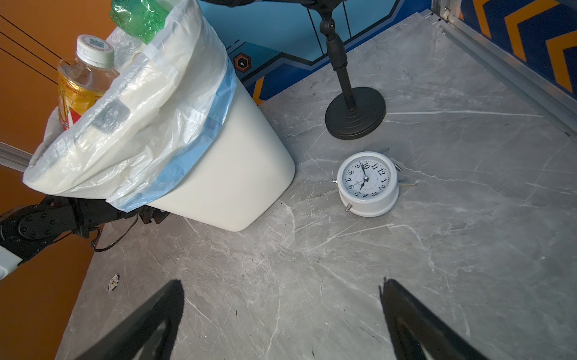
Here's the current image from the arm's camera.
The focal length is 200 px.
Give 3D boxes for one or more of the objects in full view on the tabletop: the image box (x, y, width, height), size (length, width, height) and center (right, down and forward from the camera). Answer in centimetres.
white alarm clock: [334, 152, 65, 65], [8.3, 7.7, 5.1], [12.1, 0.8, 31.1] cm

